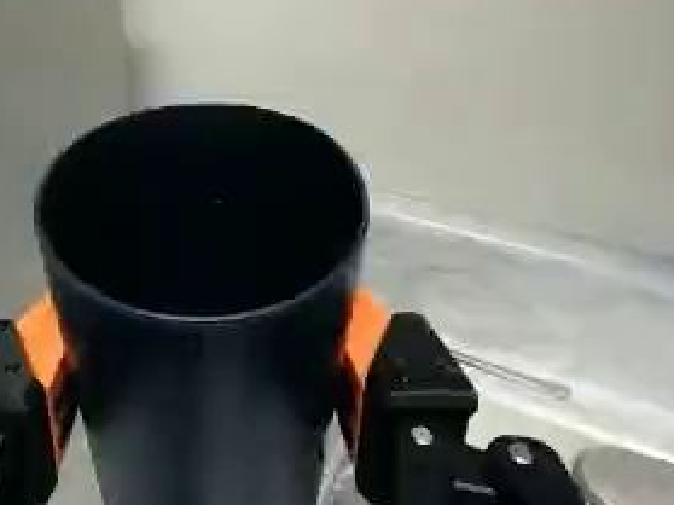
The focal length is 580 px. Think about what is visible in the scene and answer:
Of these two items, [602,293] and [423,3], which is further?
[602,293]

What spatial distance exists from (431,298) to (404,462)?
343mm

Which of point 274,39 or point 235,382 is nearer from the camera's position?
point 235,382

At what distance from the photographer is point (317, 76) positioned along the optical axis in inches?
17.23

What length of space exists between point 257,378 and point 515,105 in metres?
0.348

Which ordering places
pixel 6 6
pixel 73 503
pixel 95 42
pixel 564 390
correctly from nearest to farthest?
pixel 6 6 → pixel 73 503 → pixel 95 42 → pixel 564 390

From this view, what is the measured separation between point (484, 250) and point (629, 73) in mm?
139

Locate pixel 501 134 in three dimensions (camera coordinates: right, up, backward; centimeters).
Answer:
(10.7, 8.1, -41.9)

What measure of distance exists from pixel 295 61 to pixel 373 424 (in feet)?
1.153

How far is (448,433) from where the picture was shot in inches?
5.56

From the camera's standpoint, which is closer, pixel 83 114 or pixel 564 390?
pixel 83 114

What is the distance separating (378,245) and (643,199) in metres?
0.168

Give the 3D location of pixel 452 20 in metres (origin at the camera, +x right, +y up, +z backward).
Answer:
(0.074, 0.152, -0.390)

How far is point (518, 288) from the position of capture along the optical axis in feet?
1.455

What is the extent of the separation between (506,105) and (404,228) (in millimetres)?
109

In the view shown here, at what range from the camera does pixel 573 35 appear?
1.229ft

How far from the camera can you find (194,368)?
100 millimetres

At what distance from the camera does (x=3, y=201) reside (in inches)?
13.18

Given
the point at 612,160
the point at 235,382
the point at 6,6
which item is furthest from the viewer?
the point at 612,160

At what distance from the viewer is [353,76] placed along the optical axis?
42.8 centimetres

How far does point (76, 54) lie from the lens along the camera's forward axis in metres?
0.355

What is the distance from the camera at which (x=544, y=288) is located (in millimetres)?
438

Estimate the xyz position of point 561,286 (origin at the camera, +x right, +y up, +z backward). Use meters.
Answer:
(0.144, -0.020, -0.434)
